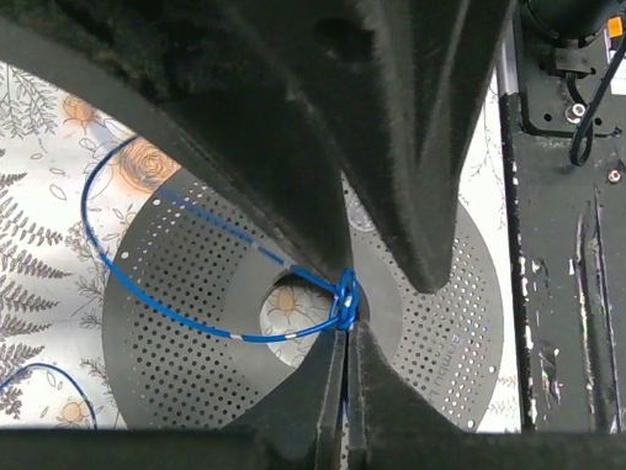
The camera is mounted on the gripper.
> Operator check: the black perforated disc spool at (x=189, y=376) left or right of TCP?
left
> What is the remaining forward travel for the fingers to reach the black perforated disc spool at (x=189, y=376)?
3.6 centimeters
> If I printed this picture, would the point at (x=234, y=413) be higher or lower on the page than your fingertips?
lower
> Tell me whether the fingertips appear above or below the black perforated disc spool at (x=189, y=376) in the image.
above
